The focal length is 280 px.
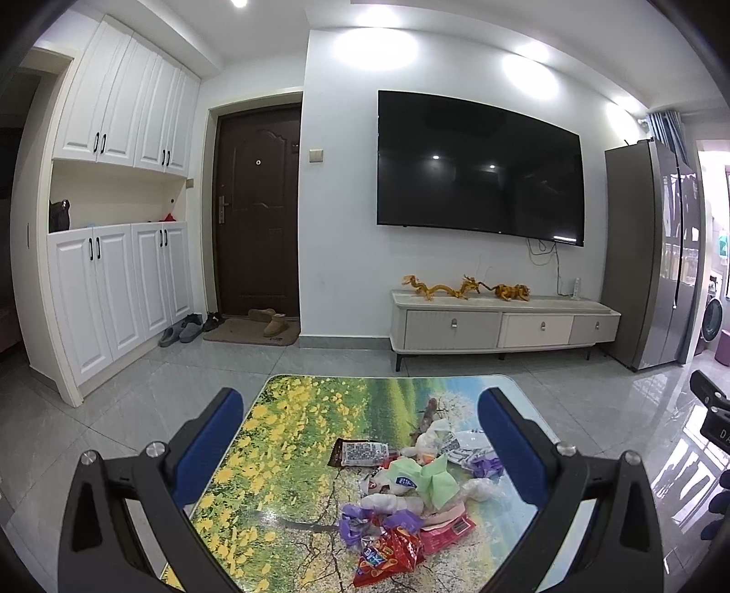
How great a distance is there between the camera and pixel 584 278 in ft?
5.595

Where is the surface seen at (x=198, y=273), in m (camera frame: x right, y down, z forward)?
(-1.414, -0.304, 2.135)

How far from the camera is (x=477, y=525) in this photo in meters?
0.251

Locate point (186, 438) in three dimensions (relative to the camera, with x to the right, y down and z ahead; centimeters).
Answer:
(-5.6, 4.2, 7.0)

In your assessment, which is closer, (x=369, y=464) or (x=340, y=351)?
(x=369, y=464)

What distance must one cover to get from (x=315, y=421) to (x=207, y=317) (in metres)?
2.156

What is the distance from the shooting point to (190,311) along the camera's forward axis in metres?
2.186

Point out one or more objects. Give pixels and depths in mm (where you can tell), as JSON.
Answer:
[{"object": "pink wrapper", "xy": [450, 529], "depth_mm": 236}, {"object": "brown sachet", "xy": [360, 453], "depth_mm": 368}, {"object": "red snack bag", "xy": [388, 559]}, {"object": "crumpled green paper", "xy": [435, 479], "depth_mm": 283}, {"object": "blue badge", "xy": [401, 483], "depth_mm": 303}, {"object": "table", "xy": [282, 429], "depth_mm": 450}]

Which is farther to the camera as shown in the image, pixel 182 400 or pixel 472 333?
pixel 472 333

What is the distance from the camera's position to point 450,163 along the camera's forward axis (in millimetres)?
1466

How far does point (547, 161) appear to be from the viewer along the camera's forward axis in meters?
1.418

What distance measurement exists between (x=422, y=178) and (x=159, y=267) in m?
1.946

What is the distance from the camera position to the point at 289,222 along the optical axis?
2.235 metres

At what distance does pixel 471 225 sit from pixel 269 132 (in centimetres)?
186.0

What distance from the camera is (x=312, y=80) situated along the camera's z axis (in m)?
1.400

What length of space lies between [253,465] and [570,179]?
229.7cm

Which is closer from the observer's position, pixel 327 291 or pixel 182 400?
pixel 182 400

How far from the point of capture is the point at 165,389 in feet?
4.060
